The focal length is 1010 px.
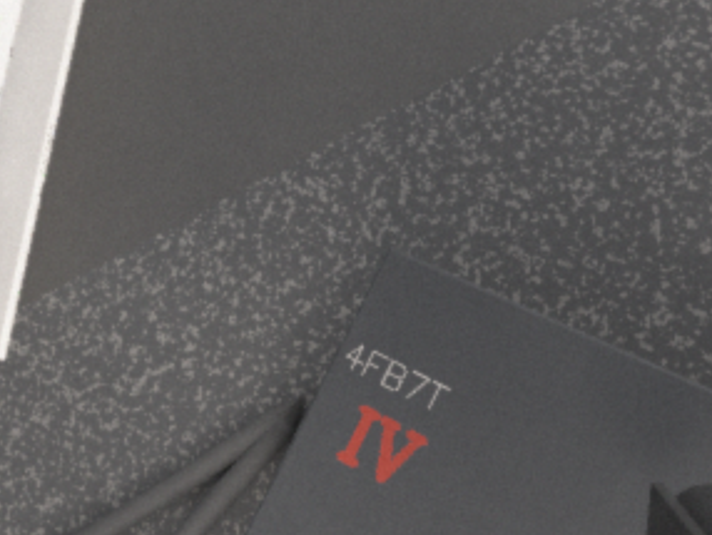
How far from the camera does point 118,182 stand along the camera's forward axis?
26.0 centimetres

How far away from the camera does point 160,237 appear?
25.3 centimetres

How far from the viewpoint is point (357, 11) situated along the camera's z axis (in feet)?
0.833

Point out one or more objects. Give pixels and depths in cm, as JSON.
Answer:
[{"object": "box", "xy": [536, 518], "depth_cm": 18.3}]

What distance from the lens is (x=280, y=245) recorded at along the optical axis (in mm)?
244

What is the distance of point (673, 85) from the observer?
230 millimetres
